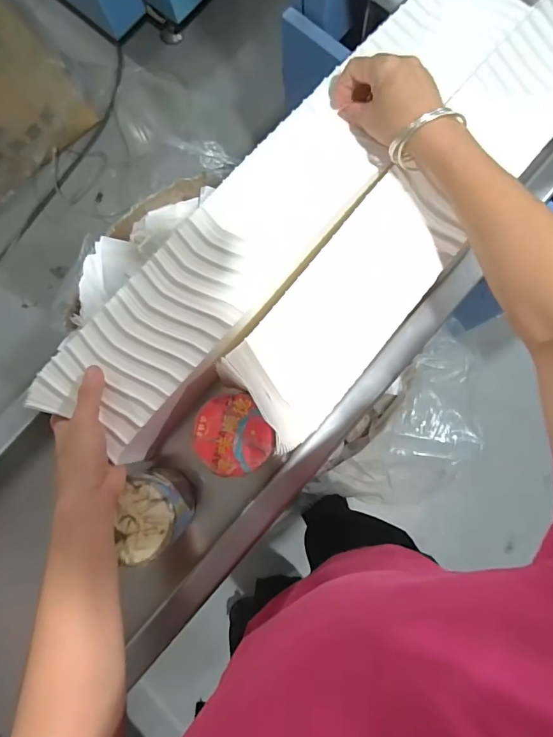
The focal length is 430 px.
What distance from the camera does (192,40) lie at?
1582 millimetres

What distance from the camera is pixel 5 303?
152.7 centimetres

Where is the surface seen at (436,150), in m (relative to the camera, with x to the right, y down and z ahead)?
(0.136, -0.186, 0.356)

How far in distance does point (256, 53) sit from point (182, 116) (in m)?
0.366

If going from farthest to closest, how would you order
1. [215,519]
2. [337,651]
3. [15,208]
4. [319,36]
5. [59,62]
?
[15,208] → [59,62] → [319,36] → [215,519] → [337,651]

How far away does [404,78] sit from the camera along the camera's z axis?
37.3 centimetres

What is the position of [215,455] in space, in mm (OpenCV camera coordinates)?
(-60, 86, 438)

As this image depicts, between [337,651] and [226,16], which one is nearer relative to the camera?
[337,651]

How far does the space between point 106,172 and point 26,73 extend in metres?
0.349

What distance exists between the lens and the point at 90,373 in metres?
0.413

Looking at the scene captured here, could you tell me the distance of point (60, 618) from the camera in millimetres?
343

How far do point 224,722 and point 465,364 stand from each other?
0.638 meters

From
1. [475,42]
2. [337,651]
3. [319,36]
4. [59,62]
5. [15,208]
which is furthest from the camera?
[15,208]

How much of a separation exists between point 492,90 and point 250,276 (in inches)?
13.05

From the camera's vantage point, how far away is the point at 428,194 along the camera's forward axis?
435mm

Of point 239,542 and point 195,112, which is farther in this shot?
point 195,112

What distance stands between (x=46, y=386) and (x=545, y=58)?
0.627m

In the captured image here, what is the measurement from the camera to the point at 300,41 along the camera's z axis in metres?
0.706

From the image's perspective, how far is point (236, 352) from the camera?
42.8 cm

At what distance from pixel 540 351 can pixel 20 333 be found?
1.651m

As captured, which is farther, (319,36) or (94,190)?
(94,190)

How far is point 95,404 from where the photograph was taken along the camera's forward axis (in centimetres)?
40.0

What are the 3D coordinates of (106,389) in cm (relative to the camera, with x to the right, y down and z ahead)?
(-16.1, 1.9, 41.3)
